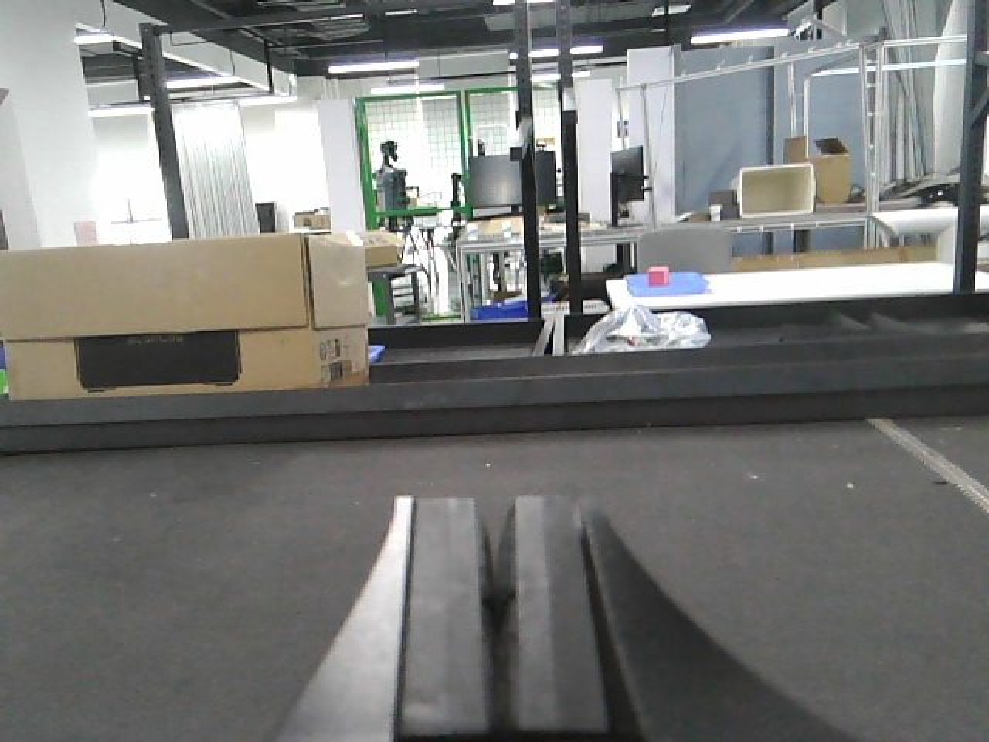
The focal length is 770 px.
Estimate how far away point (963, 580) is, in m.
0.599
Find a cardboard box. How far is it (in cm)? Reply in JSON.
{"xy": [238, 313], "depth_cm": 106.5}
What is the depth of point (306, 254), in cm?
105.2
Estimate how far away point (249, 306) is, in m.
1.063
